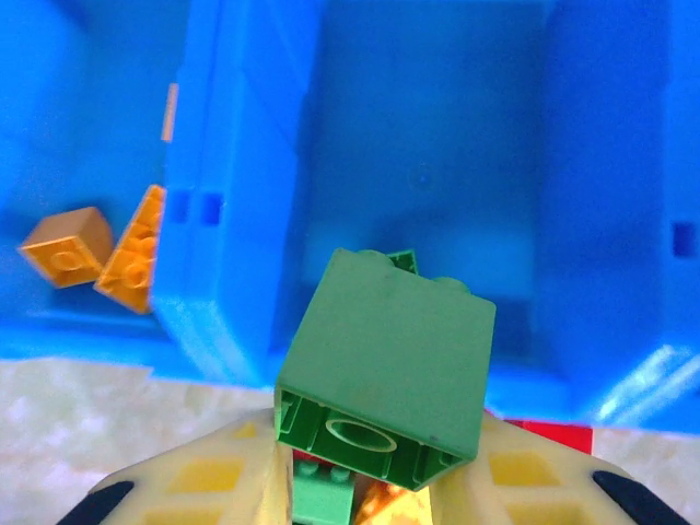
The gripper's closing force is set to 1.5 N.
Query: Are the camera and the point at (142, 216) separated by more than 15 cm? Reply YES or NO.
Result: YES
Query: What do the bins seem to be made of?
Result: They seem to be made of plastic.
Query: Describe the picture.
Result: A gripper with pale fingers holds a green toy brick near blue bins, with orange bricks in the left bin and more colourful bricks below.
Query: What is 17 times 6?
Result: 17 times 6 is 102.
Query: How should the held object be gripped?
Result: Grip it firmly by two opposite flat sides so that it doesn't twist or slip.
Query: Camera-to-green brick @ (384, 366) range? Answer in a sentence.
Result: The distance from the camera to the green brick @ (384, 366) is 7.0 cm.
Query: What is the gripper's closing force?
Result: The gripper's closing force is set to 1.5 N.
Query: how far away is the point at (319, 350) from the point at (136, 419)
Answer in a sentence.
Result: The point at (136, 419) and the point at (319, 350) sit about 22.4 cm from each other.
